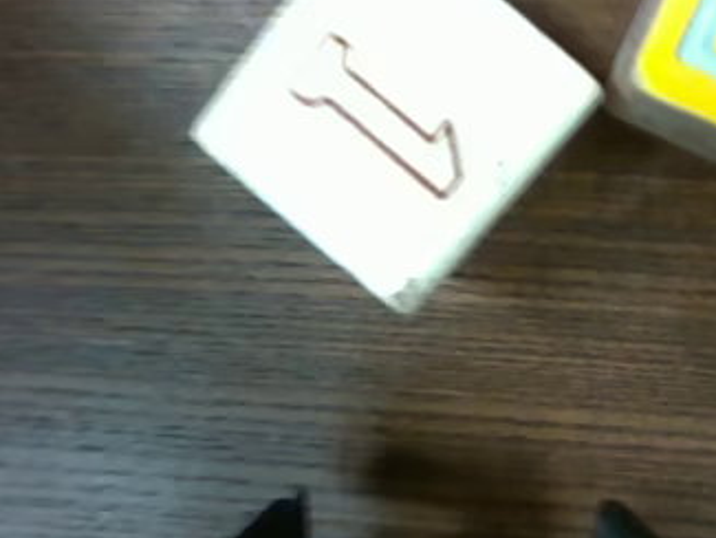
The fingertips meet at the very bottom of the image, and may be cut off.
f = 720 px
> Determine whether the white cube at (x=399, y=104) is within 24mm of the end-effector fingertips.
no
